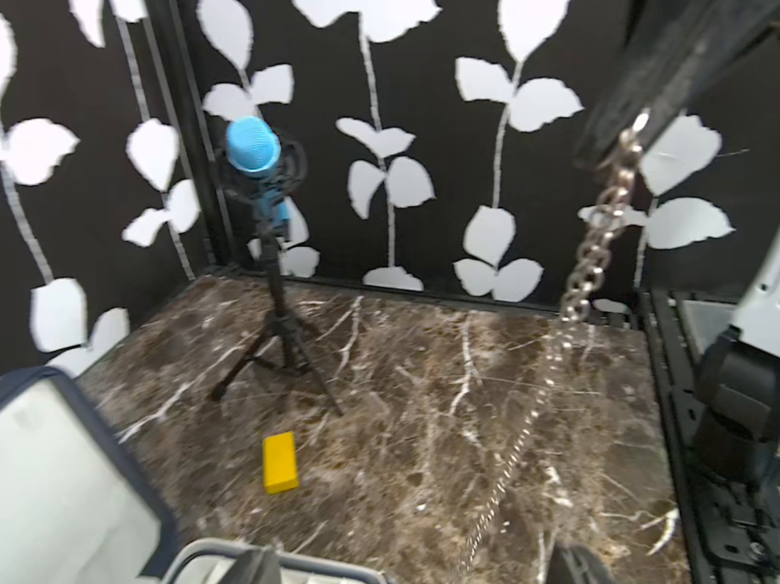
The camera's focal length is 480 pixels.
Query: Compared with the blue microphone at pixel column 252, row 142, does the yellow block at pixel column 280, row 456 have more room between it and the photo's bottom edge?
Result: No
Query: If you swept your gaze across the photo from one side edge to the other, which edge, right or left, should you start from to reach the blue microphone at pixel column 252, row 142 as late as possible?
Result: Right
